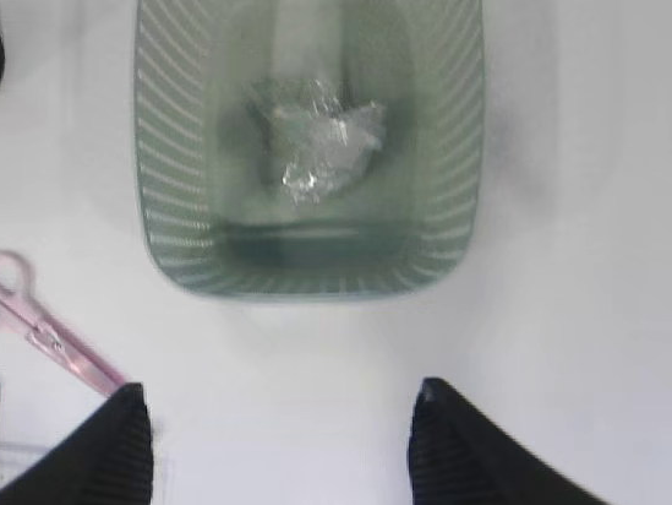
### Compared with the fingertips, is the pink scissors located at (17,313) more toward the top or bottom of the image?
top

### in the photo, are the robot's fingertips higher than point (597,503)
yes

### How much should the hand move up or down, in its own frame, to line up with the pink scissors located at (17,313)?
10.3 centimetres down

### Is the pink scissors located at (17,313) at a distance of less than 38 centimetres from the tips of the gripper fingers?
yes

